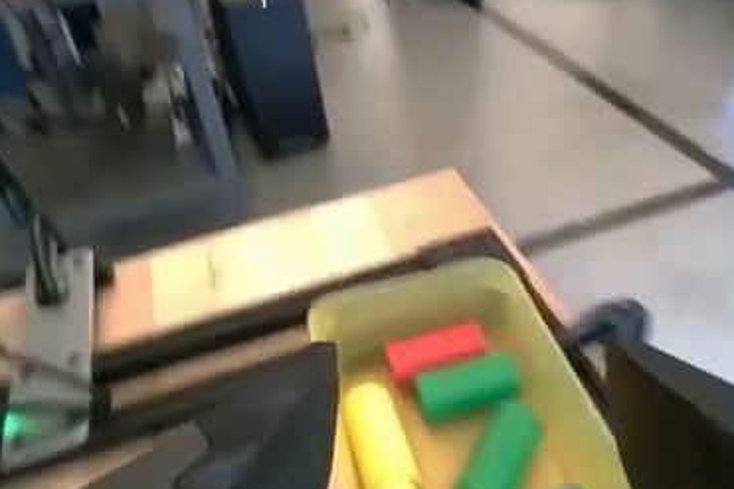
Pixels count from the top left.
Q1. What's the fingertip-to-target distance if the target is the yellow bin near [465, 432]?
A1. around 278 mm

